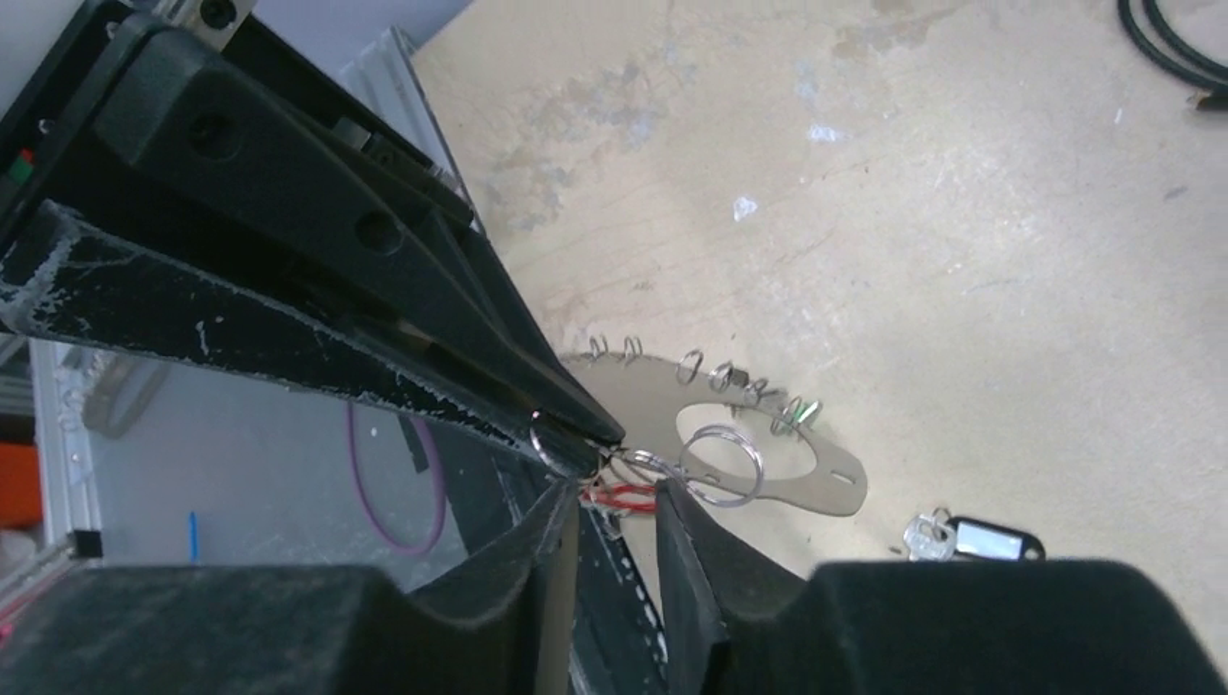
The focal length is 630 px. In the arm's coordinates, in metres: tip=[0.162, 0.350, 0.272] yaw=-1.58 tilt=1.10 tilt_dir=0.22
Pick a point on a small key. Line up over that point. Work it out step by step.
Small key: pixel (927, 535)
Where the gripper would land: (791, 491)
Gap right in the picture ≈ 0.073 m
Gap up in the picture ≈ -0.024 m
Picture right, in the arm's axes = (cos(yaw), sin(yaw)) = (cos(-1.58), sin(-1.58)) = (-0.009, -1.000)
Picture up, in the arm's axes = (-sin(yaw), cos(yaw)) = (1.000, -0.009)
Move = gap right × picture right + gap up × picture up = 0.073 × (-0.009, -1.000) + (-0.024) × (1.000, -0.009) = (-0.025, -0.073) m
Goal = tip + move = (0.162, 0.350) + (-0.025, -0.073) = (0.137, 0.277) m
Distance to move = √((-0.025)² + (-0.073)²) = 0.077 m
Lined up already (within 0.02 m)? 0.077 ≥ 0.02, so no
